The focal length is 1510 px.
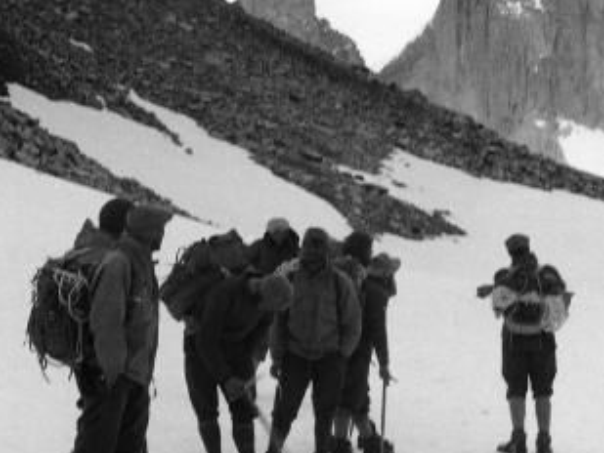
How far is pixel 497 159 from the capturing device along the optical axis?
55997 mm

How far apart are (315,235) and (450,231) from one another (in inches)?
1296

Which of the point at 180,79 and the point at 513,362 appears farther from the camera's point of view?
the point at 180,79

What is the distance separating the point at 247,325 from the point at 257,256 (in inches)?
48.4

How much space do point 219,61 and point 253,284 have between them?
47.5m

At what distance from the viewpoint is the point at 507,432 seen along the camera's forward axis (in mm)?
14699

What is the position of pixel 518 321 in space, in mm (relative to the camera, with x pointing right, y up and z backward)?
(1887, -824, -13061)

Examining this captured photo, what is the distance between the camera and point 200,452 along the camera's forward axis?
1161 centimetres

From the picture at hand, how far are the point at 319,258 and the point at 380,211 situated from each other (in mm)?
31922

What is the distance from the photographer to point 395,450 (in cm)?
1316

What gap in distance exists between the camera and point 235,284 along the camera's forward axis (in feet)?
33.3

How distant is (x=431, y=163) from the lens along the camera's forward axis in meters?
52.1

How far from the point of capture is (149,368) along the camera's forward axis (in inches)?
322

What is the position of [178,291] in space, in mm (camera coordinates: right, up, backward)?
(-845, -450, -10377)

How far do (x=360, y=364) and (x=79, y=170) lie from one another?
1847cm

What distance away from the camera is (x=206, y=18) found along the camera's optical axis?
62663 mm

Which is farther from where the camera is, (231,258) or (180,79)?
(180,79)

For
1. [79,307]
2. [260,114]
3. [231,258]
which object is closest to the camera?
[79,307]

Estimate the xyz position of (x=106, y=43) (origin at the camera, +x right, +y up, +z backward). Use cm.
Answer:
(-685, 640, -5351)

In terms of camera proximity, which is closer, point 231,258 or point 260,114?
point 231,258

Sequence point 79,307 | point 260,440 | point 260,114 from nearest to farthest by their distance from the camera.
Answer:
1. point 79,307
2. point 260,440
3. point 260,114

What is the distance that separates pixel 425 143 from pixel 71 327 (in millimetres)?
47752

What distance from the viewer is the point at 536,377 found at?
1311 centimetres
